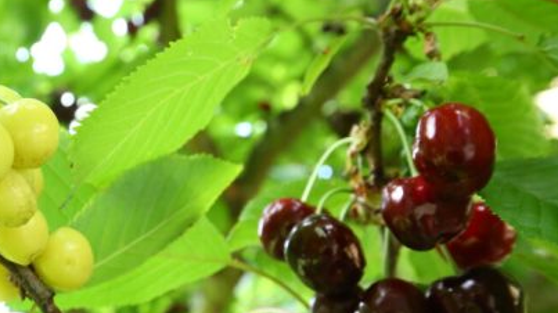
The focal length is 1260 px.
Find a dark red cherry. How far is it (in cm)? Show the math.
Pixel: (477, 308)
Edges: (429, 306), (524, 309)
Size in the image = √((524 - 429)² + (309 - 306)²) = 95 px
Real size ≈ 2.4 cm
Distance from the camera = focal length × real size / size in the image = 1260 × 2.4 / 95 = 31.8 cm
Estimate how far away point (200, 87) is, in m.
0.329
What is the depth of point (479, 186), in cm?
30.4
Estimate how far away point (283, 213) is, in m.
0.348
